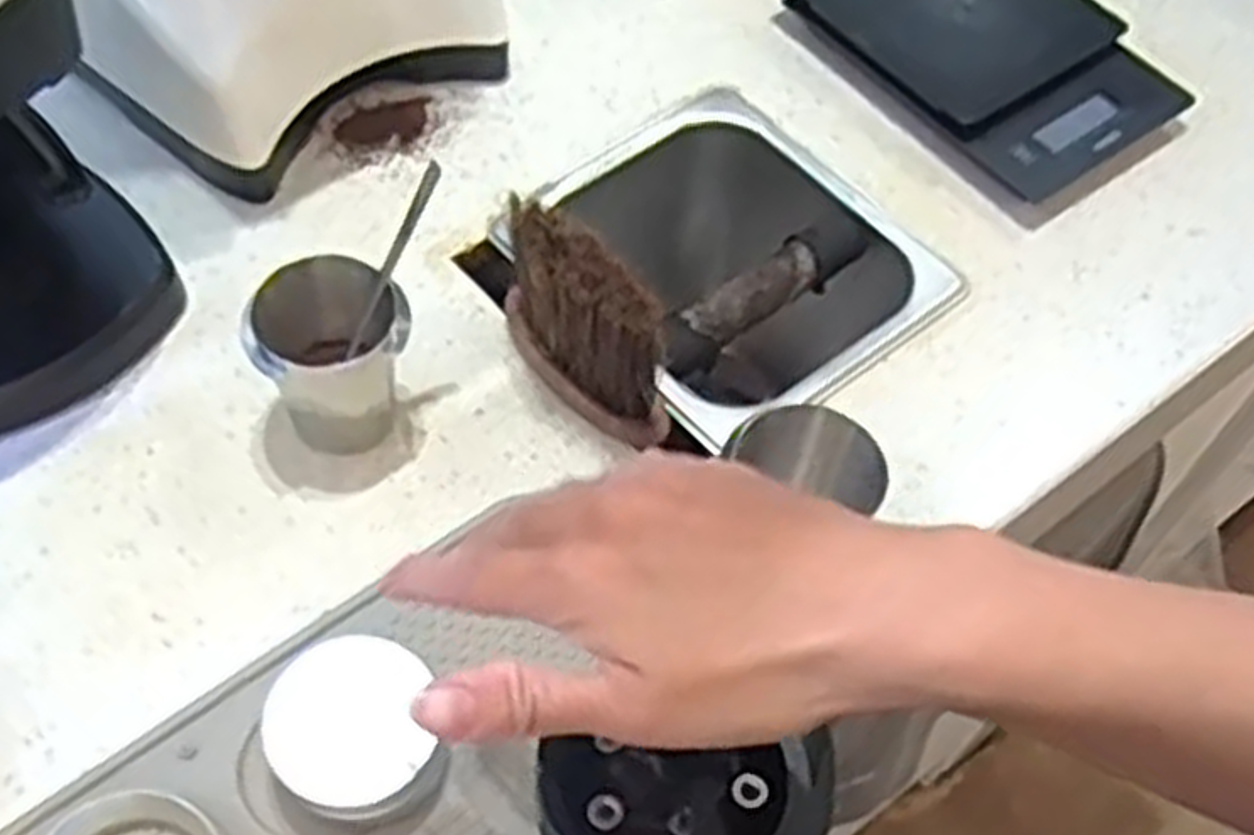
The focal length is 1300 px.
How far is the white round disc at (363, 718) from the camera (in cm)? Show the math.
Edge pixels: (352, 634), (352, 824)
True size across the line of sight ≈ 6.9 cm
Apparent size = 824 - 634 = 190 px
Distance from the camera = focal length * true size / apparent size = 1300 * 6.9 / 190 = 47.2 cm
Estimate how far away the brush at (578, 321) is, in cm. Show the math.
Edge pixels: (513, 196), (659, 444)
True size across the line of sight ≈ 11.9 cm
Apparent size = sqrt((659 - 513)^2 + (444 - 196)^2) = 288 px
Distance from the camera = focal length * true size / apparent size = 1300 * 11.9 / 288 = 53.7 cm
